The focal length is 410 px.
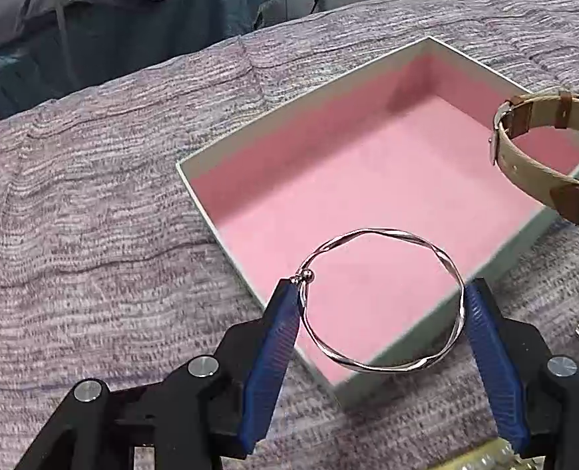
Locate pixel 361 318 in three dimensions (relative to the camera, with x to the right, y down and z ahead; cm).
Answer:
(3.6, 4.3, 20.5)

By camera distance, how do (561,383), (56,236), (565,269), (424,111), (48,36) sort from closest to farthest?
(561,383) → (565,269) → (56,236) → (424,111) → (48,36)

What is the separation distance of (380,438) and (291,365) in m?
0.056

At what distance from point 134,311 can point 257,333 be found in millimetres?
152

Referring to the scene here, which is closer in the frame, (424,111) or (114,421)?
(114,421)

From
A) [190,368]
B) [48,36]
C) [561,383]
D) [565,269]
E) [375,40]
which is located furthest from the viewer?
[48,36]

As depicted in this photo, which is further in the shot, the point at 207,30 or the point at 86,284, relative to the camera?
the point at 207,30

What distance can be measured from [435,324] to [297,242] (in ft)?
0.327

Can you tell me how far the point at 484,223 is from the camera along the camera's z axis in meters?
0.222

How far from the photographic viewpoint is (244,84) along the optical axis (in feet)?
1.107

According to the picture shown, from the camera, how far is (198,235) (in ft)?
0.830

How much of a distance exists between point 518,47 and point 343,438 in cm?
36.2

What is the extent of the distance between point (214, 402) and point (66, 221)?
24.3 centimetres

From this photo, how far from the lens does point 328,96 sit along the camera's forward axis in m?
0.247

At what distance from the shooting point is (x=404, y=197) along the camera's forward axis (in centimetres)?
24.2

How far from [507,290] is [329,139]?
150 mm

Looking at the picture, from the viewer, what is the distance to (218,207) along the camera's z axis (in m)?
0.252

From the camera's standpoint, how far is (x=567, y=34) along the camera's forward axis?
31.7 centimetres

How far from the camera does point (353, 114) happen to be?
0.266 metres

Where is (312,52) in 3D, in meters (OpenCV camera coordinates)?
(0.017, -0.166, 0.350)

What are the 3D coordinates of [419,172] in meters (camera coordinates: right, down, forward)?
(0.083, -0.040, 0.252)

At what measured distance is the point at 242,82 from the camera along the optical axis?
33.9 cm

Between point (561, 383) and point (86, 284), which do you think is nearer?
point (561, 383)
